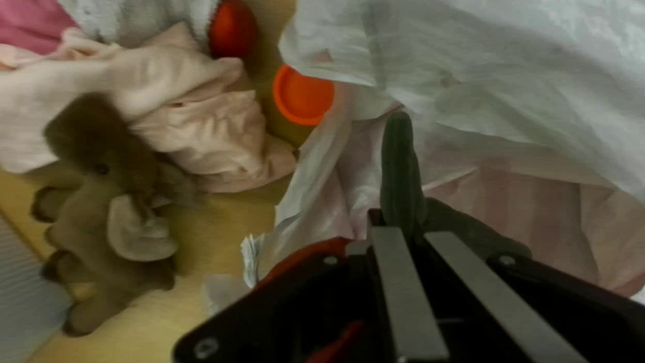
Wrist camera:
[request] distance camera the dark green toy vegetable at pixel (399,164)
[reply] 14.9 centimeters
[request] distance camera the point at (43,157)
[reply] 30.1 centimeters
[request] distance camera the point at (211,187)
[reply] 32.8 centimeters
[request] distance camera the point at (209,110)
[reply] 27.2 centimeters
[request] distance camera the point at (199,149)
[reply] 27.7 centimeters
